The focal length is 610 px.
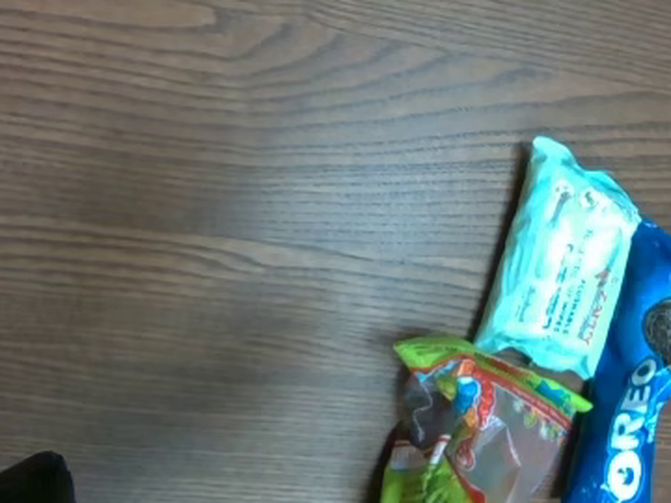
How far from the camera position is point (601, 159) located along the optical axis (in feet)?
1.20

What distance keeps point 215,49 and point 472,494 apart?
0.888 feet

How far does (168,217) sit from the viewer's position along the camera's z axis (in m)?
0.34

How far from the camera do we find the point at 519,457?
30.5 cm

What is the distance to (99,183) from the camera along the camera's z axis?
331 mm

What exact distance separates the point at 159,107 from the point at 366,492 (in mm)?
247

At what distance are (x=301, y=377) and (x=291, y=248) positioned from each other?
0.07 metres

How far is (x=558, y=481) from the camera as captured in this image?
36.6 cm

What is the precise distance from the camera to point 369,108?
34.7 centimetres

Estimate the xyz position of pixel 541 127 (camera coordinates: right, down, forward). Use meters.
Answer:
(0.125, -0.075, 0.359)

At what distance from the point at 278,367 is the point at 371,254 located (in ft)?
0.27

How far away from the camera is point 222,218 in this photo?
33.9 cm

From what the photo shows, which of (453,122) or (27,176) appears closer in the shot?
(27,176)

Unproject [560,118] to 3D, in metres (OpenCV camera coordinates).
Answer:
(0.137, -0.081, 0.361)

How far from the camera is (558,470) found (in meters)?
0.37

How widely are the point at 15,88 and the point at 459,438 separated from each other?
0.947ft

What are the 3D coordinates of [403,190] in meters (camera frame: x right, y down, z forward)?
(0.040, -0.035, 0.350)

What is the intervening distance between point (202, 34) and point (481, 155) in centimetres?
17.0

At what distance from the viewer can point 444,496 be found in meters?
0.30
